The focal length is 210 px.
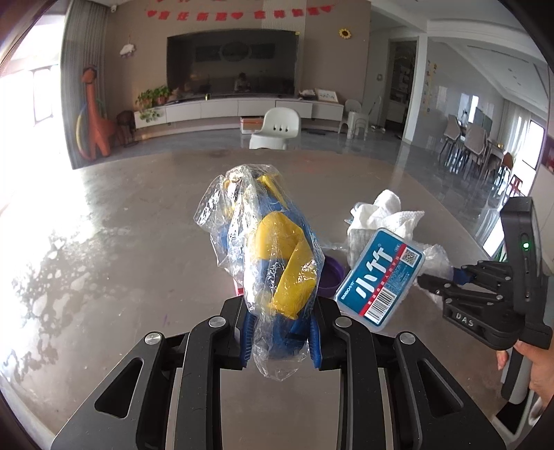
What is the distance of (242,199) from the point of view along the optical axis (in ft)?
0.364

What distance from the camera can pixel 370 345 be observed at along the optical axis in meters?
0.062

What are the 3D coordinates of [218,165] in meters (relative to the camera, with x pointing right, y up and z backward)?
(-0.138, 0.155, -0.468)

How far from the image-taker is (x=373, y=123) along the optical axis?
3848mm

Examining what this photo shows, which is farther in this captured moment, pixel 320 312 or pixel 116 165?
pixel 116 165

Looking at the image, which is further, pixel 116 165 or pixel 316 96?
pixel 316 96

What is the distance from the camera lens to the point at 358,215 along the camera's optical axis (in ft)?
0.922

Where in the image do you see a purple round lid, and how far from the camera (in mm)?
(330, 277), 228 mm

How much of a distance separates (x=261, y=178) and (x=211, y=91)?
281.0 centimetres

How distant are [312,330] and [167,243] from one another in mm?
241

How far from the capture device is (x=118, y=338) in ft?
0.480

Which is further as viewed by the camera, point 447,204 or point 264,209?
point 447,204

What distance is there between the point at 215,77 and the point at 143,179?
2498mm

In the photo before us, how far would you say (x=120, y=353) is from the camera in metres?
0.134

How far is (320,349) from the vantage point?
0.068 metres

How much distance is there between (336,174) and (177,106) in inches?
101.06

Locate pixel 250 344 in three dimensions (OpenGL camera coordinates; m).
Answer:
(-0.011, -0.047, -0.079)

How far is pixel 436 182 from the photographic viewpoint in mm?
1746
